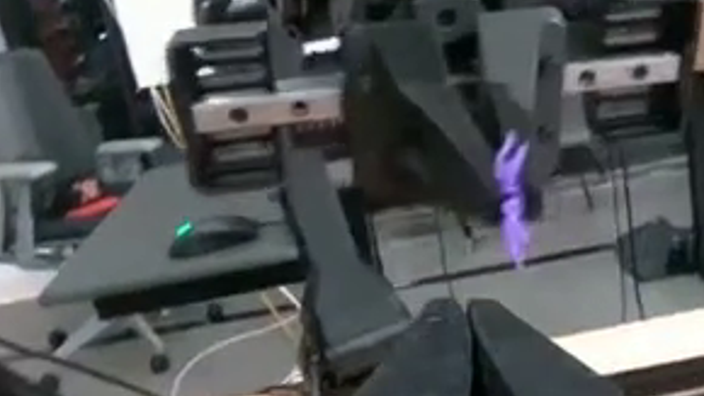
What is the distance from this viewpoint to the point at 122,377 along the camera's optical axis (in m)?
2.779

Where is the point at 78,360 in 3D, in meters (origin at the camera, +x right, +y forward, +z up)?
(-1.005, 2.969, -0.602)

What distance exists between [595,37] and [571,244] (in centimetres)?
284.5

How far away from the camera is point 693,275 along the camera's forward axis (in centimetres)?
264.2

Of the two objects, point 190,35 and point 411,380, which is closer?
point 411,380

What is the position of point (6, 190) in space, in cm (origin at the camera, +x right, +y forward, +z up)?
(-114.9, 268.6, 2.5)

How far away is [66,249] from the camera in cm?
273.7

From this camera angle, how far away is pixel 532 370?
0.080 m

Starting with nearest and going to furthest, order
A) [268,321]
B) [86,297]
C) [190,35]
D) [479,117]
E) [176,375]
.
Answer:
[479,117]
[190,35]
[86,297]
[176,375]
[268,321]

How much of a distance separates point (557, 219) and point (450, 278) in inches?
25.68

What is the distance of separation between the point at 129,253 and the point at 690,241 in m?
2.203

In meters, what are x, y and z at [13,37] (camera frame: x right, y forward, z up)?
(-1.510, 3.600, 0.719)

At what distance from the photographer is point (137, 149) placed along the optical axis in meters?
3.128

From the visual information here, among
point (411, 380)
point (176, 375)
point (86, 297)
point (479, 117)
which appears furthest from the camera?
point (176, 375)

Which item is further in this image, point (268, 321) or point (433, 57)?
point (268, 321)

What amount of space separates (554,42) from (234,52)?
0.351 feet

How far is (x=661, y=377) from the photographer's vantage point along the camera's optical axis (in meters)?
0.672

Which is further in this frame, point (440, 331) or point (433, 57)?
point (433, 57)

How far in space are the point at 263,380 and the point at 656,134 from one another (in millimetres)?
2388

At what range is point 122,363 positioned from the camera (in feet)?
9.522

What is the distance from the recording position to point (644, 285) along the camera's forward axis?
2.626 metres

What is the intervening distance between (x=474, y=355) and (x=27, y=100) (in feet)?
9.939

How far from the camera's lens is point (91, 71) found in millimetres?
3596
